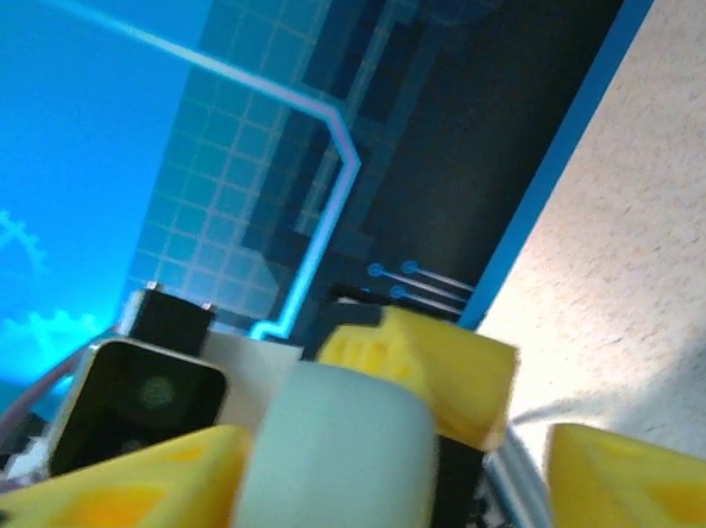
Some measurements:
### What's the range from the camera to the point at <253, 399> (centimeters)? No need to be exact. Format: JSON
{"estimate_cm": 19}

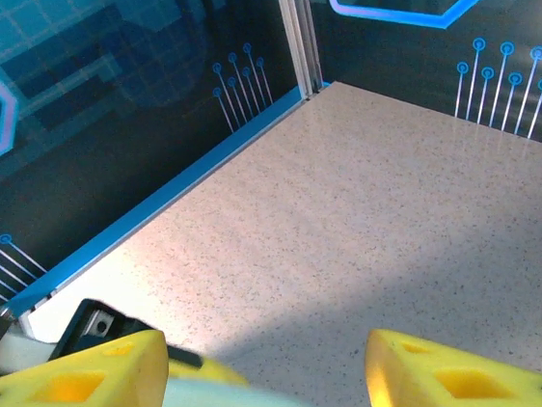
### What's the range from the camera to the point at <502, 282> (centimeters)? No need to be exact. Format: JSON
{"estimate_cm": 42}

